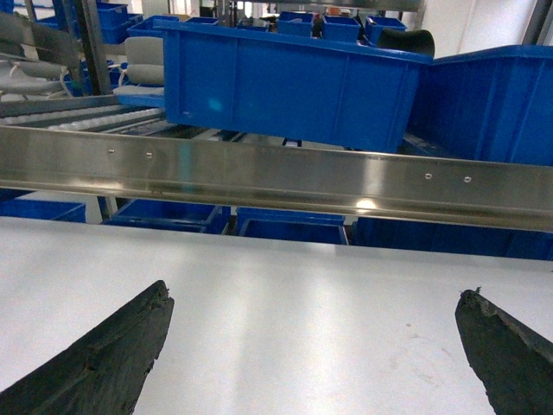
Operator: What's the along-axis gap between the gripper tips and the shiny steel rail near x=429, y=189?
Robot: 0.377 meters
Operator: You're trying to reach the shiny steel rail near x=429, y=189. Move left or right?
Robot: Right
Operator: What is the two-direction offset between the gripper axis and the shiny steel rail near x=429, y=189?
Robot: 0.194 meters right, 0.147 meters down
